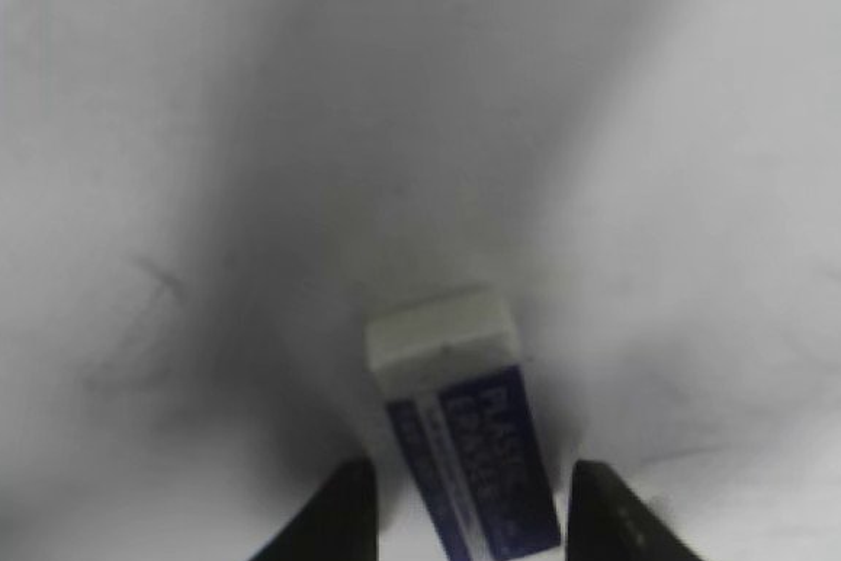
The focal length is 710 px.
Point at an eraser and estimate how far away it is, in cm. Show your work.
Position in the image: (443, 356)
Edge pixels: (401, 451), (530, 413)
Span in the image = √((530 − 401)² + (451 − 413)²) = 134 px
Actual span ≈ 2.0 cm
Depth = focal length × actual span / span in the image = 710 × 2.0 / 134 = 10.6 cm
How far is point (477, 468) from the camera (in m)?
0.108
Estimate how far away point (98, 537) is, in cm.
12.2
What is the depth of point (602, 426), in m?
0.123
